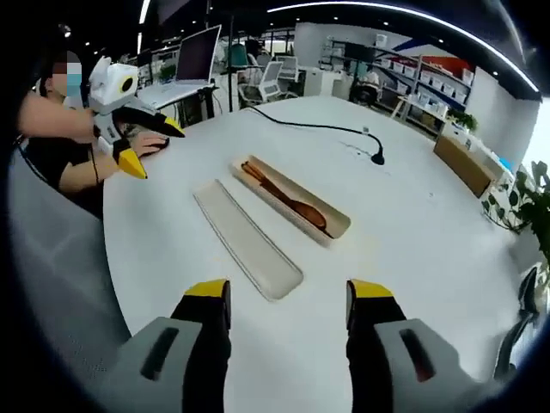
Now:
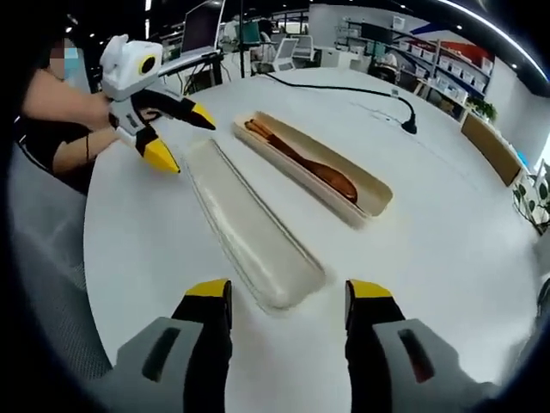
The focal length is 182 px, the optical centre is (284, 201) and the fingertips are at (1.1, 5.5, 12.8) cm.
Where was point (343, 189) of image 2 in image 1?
[315, 221]
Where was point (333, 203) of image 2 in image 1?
[308, 230]
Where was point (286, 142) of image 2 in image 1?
[276, 184]
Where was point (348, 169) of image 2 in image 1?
[321, 205]
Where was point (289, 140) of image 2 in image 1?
[278, 183]
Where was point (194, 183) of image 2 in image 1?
[206, 213]
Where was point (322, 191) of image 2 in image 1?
[301, 222]
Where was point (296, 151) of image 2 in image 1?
[284, 193]
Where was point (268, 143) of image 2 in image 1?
[261, 185]
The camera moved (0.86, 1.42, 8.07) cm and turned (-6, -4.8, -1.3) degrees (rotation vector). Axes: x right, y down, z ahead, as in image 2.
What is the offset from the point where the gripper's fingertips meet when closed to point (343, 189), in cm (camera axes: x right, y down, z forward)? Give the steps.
In image 1: (315, 221)
Lens distortion: small
Corrected for the turn = (315, 221) rotated by (6, 4.8, 1.3) degrees = (330, 203)
Shift in y = 203 - 189 = 14 px
Pixels from centre = 203 - 201 = 2 px
Depth = (focal length * move down - pixels from centre * move ahead) / shift = (182 * 1.42 - 2 * 8.07) / 14 = (258.44 - 16.14) / 14 = 242.3 / 14 = 17.3 cm
Right of the camera: about 5.9 cm
Down from the camera: about -1.1 cm
From the fingertips = (right, down, depth) - fingertips = (5.9, -1.1, 17.3) - (1.1, 5.5, 12.8) = (4.8, -6.6, 4.5) cm
Between the fingers? no
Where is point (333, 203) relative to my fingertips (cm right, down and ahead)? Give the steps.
In image 1: (308, 230)
Lens distortion: small
Corrected for the turn = (308, 230) rotated by (6, 4.8, 1.3) degrees = (323, 212)
Shift in x = 323 - 333 = -10 px
Pixels from centre = 323 - 284 = 39 px
Depth = (focal length * move right - pixels from centre * move ahead) / shift = (182 * 0.86 - 39 * 8.07) / (-10) = (156.52 - 314.73) / (-10) = -158.21 / (-10) = 15.8 cm
Right of the camera = (x - centre x) * depth / focal length = (333 - 284) * 15.8 / 182 = 4.3 cm
Down from the camera = (y - centre y) * depth / focal length = (203 - 201) * 15.8 / 182 = 0.2 cm
From the fingertips = (right, down, depth) - fingertips = (4.3, 0.2, 15.8) - (1.1, 5.5, 12.8) = (3.2, -5.3, 3.0) cm
Between the fingers? no
